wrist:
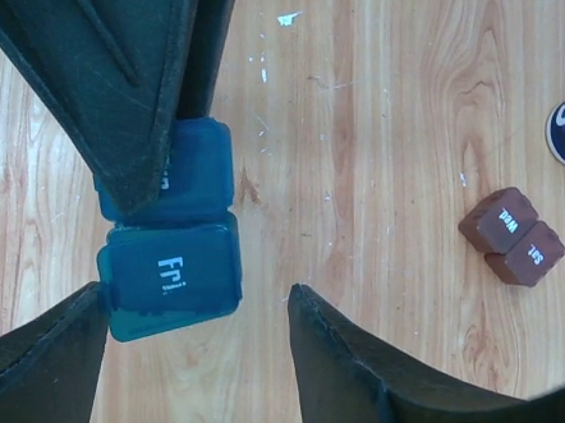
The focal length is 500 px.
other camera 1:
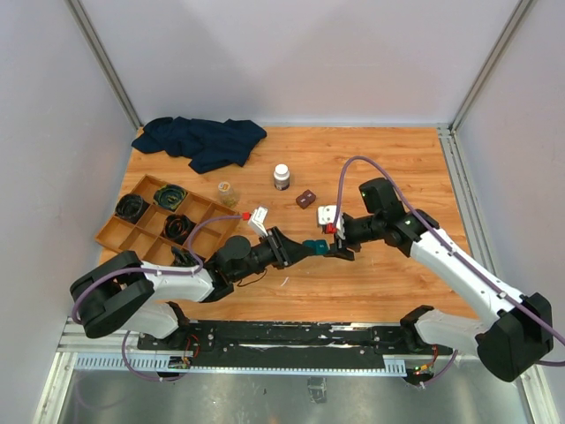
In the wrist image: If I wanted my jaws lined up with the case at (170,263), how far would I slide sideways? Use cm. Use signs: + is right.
-0.8
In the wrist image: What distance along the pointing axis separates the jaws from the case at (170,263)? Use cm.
0.5
